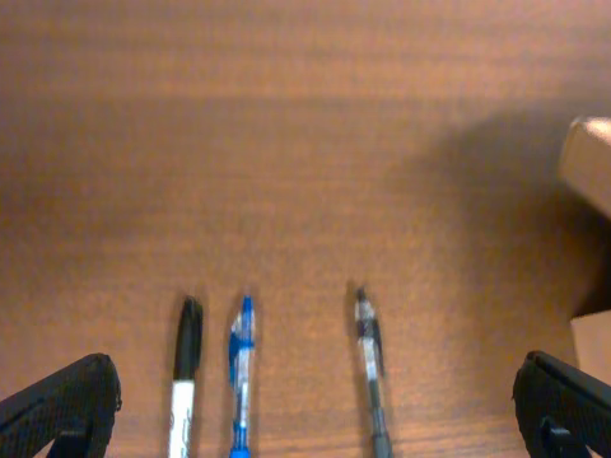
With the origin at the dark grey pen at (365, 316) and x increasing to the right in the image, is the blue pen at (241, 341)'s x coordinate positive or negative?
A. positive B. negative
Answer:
B
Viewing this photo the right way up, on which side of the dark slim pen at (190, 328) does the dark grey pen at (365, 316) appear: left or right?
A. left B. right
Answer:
B
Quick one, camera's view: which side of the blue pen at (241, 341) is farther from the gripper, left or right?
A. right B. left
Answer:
B
